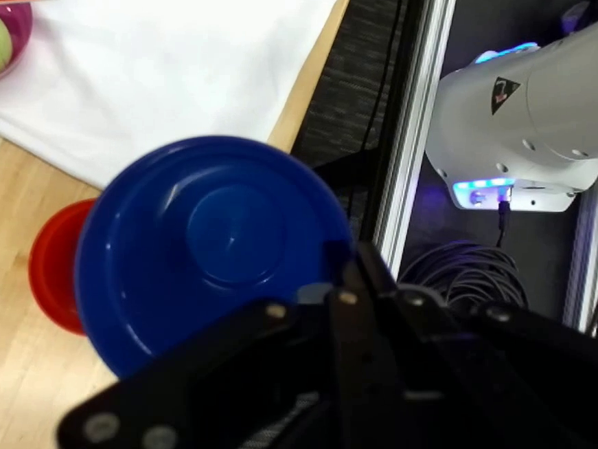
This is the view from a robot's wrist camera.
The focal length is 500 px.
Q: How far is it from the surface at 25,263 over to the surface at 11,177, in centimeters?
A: ~8.1 cm.
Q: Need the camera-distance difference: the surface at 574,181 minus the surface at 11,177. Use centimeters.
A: ~11.9 cm.
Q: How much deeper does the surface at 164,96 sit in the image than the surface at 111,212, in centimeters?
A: ~31.5 cm.
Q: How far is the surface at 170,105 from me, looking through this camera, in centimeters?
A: ~49.7 cm.
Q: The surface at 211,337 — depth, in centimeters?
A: ~10.7 cm.
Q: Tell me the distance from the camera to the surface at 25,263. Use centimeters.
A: ~45.4 cm.
